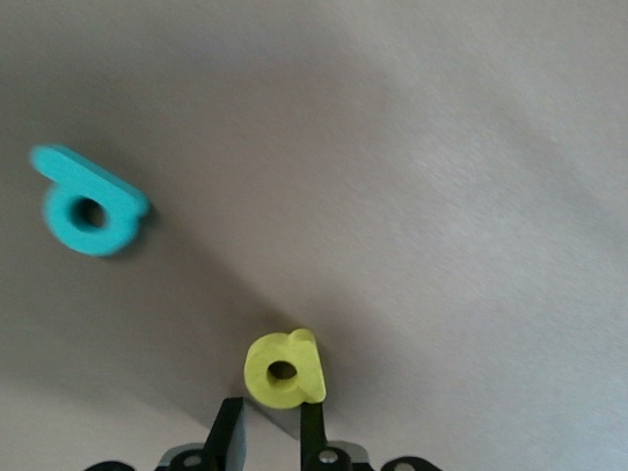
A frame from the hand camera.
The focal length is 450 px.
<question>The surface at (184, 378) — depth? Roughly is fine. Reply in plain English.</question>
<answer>Seen from the camera, the surface at (184, 378) lies at a depth of 15 centimetres.</answer>
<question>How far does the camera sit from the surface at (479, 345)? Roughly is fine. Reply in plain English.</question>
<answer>The picture puts the surface at (479, 345) at a depth of 15 centimetres.</answer>
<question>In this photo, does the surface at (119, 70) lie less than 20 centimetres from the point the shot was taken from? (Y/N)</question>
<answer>Y.</answer>
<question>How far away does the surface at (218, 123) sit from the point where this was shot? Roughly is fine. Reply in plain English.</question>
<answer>The distance between the lens and the surface at (218, 123) is 13 centimetres.</answer>
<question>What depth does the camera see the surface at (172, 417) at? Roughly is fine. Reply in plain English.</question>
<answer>From the lens, the surface at (172, 417) is about 16 centimetres away.</answer>
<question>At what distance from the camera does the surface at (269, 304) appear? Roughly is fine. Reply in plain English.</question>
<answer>Relative to the camera, the surface at (269, 304) sits at a depth of 14 centimetres.</answer>
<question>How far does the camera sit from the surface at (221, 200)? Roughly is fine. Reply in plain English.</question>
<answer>Looking through the camera, the surface at (221, 200) is about 14 centimetres away.</answer>
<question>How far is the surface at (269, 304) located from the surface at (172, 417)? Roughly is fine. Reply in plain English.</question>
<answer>As the crow flies, the surface at (269, 304) to the surface at (172, 417) is 6 centimetres.</answer>
